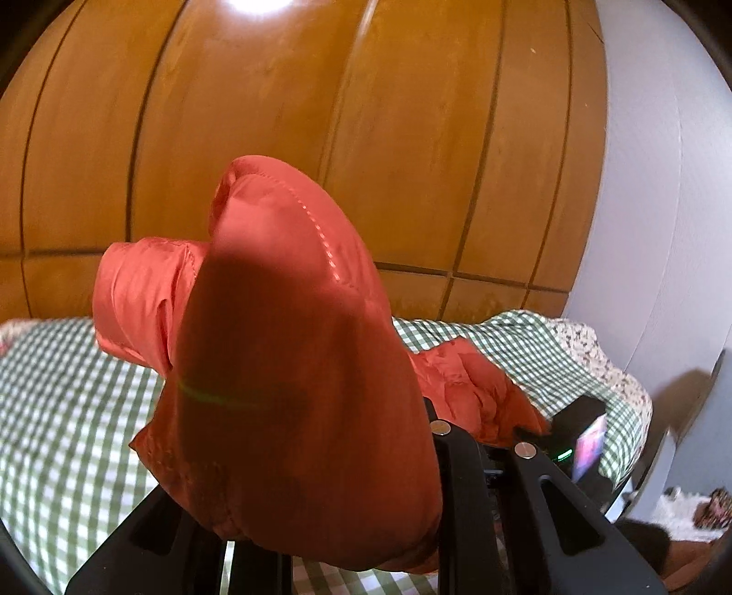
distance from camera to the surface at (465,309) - 80.2 cm
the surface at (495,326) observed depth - 80.7 cm
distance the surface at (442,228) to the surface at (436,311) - 23.8 cm
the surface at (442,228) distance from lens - 63.9 cm
